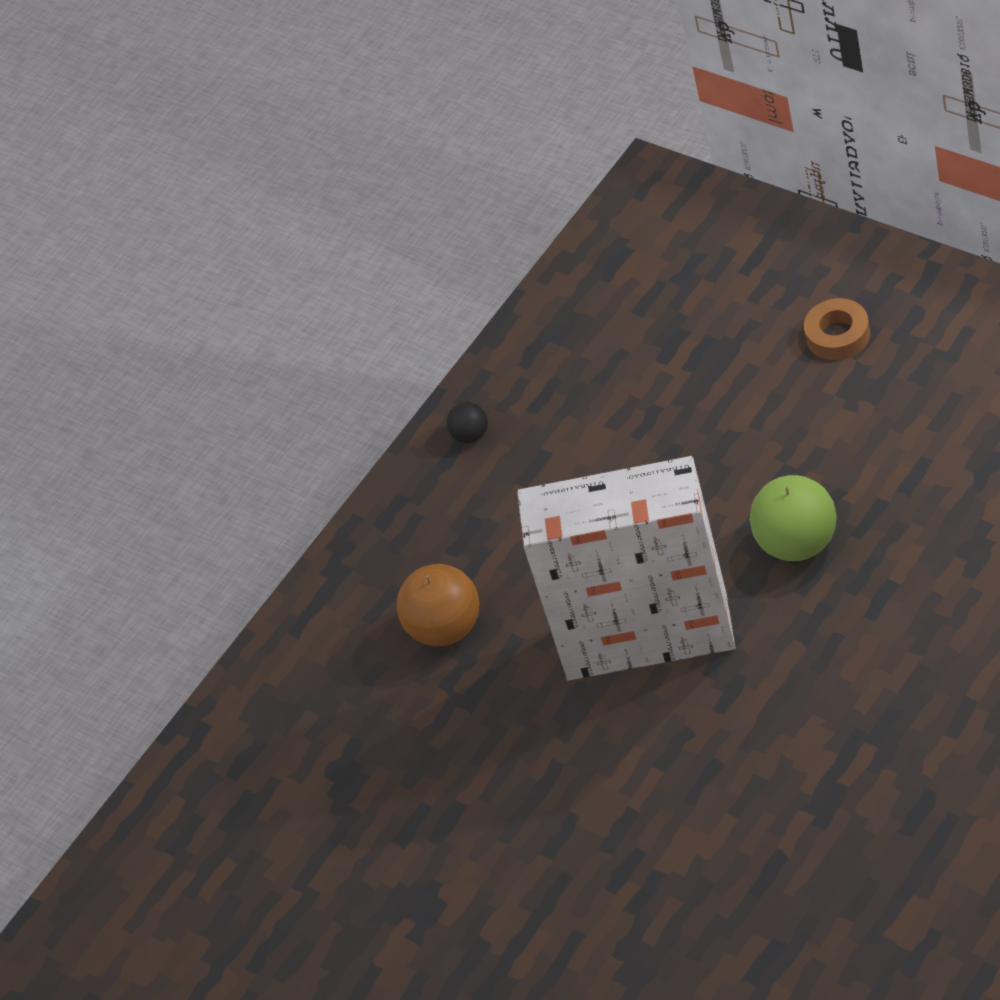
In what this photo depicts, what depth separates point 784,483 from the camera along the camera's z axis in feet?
9.147

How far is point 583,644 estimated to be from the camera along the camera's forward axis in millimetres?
2749

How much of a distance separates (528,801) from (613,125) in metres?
1.649

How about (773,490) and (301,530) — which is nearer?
(773,490)

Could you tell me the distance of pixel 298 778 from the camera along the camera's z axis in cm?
278.4

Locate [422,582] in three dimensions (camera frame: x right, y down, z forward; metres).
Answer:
(-0.070, 0.075, 2.804)

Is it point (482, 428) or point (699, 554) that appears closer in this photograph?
point (699, 554)

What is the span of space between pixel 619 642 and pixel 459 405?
338 millimetres

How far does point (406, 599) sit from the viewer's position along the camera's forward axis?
280.5cm

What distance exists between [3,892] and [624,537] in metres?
1.262

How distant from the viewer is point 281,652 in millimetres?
2875

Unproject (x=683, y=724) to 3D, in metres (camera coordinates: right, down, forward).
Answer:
(0.162, 0.199, 2.736)

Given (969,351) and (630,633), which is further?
(969,351)

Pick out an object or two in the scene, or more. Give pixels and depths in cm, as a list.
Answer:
- box [626, 568]: 266.8 cm

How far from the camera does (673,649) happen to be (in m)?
2.766

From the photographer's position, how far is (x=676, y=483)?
8.660 ft

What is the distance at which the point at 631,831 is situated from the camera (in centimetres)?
267.9

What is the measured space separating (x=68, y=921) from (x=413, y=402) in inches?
52.27
